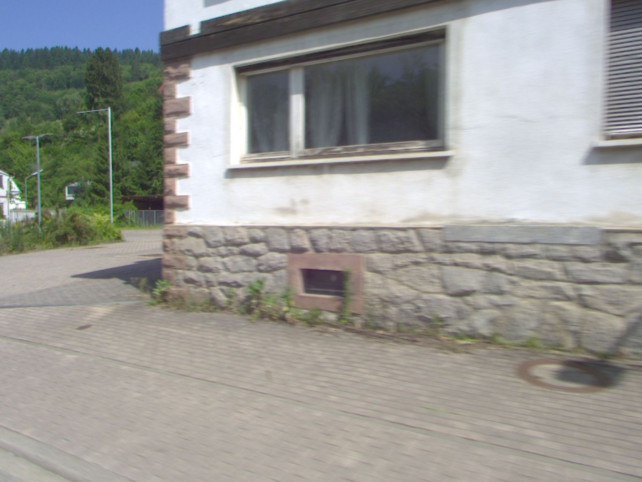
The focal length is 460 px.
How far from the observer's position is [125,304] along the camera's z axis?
7285mm

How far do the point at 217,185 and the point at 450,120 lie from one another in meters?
3.33

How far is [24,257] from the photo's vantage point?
53.0 feet

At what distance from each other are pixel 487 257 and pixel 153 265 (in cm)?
955

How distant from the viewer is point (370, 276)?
17.9ft

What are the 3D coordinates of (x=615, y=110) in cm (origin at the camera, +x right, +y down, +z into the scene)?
(282, -120, 438)

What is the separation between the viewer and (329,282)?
20.0 ft

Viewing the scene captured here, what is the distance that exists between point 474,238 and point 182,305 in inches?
163

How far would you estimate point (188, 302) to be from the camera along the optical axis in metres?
6.75

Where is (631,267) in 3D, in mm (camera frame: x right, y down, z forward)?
(2888, 238, 4269)

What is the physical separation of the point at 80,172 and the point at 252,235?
84189 mm

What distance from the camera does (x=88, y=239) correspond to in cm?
2248

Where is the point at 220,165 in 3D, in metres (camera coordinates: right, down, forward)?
(-1.44, -1.04, 6.54)

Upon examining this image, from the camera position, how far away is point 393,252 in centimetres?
534

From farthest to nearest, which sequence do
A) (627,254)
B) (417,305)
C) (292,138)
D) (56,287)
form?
1. (56,287)
2. (292,138)
3. (417,305)
4. (627,254)

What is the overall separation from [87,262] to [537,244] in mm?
12707

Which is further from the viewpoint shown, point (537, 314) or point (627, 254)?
point (537, 314)

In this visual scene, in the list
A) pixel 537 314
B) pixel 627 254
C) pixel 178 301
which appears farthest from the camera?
pixel 178 301

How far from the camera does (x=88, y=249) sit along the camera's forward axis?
18200 mm

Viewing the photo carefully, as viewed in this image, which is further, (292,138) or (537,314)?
(292,138)

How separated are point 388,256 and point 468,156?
1395 millimetres

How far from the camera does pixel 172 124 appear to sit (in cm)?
688

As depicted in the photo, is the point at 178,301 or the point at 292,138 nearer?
the point at 292,138
